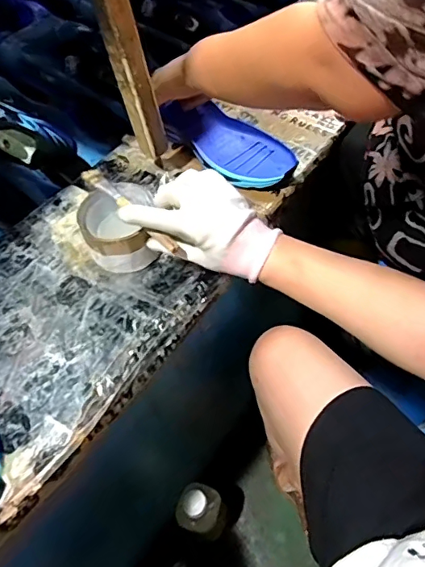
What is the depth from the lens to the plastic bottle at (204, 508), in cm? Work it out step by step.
Opposite edges: (178, 500), (227, 522)
Actual size across the line of sight ~ 9.4 cm
Apparent size = sqrt((227 - 178)**2 + (522 - 500)**2) = 54 px
Focal length ~ 480 px
Distance = focal length * actual size / apparent size = 480 * 9.4 / 54 = 83.6 cm
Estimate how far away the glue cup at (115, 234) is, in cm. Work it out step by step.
Opposite edges: (118, 182), (118, 274)
Actual size across the line of sight ~ 9.8 cm
Apparent size = 274 - 182 = 92 px
Distance = focal length * actual size / apparent size = 480 * 9.8 / 92 = 51.1 cm
